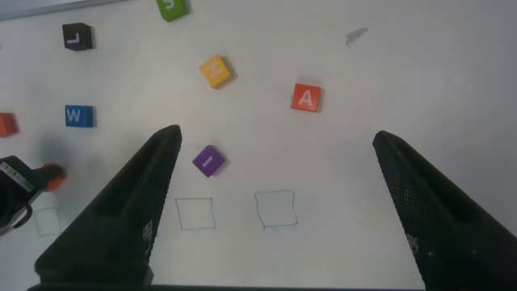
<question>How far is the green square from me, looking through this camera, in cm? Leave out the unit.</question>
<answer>31.8</answer>
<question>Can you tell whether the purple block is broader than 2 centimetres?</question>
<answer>yes</answer>
